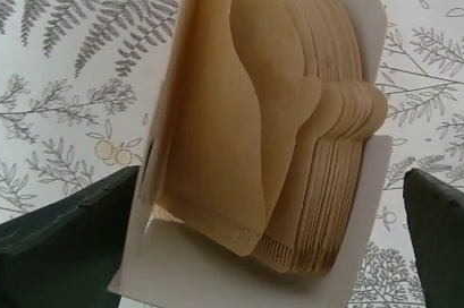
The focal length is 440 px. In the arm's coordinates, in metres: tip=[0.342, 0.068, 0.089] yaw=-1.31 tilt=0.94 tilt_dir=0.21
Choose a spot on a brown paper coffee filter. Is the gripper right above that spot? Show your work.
Brown paper coffee filter: at (213, 186)
Spot straight below the gripper: (271, 179)
Offset right in the picture ≈ -0.018 m
Offset up in the picture ≈ 0.000 m
Picture right, in the arm's axes = (cos(yaw), sin(yaw)) = (cos(-1.31), sin(-1.31)) = (0.258, -0.966)
Picture up, in the arm's axes = (-sin(yaw), cos(yaw)) = (0.966, 0.258)
Move = offset right × picture right + offset up × picture up = -0.018 × (0.258, -0.966) + 0.000 × (0.966, 0.258) = (-0.005, 0.017) m
New position = tip + move = (0.342, 0.068) + (-0.005, 0.017) = (0.337, 0.085) m
Distance to move = √((-0.005)² + 0.017²) = 0.018 m
Lined up (within 0.02 m)? 0.018 < 0.02, so yes
